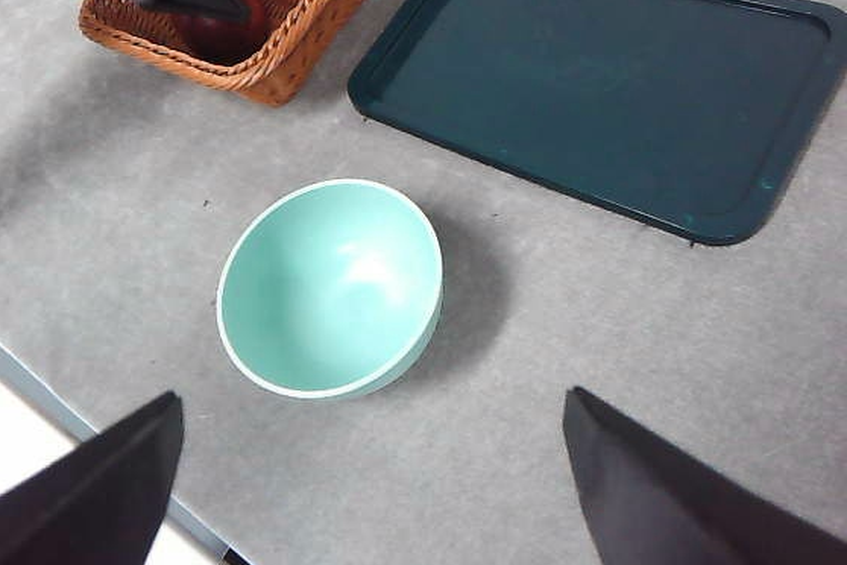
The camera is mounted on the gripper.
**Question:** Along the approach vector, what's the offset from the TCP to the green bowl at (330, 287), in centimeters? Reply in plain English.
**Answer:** The forward offset of the green bowl at (330, 287) from the gripper's fingertips along the gripper's pointing direction is 25.6 centimeters.

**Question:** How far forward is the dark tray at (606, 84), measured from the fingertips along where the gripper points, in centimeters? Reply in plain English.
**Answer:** The approach-axis offset between the TCP and the dark tray at (606, 84) is 31.1 centimeters.

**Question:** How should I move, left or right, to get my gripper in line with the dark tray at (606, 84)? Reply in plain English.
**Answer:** Measured against the claw, the dark tray at (606, 84) lies right.

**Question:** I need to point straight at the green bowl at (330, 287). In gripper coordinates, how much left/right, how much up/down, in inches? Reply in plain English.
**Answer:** The in-plane displacement from the gripper axis to the green bowl at (330, 287) amounts to 1.0 inches left and 3.7 inches down.

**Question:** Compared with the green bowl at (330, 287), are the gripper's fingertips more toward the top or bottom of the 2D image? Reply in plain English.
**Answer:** The gripper's fingertips are nearer the bottom of the 2D image than the green bowl at (330, 287).

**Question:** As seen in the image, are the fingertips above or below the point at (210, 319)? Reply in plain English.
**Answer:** In the image, the fingertips are below the point at (210, 319).

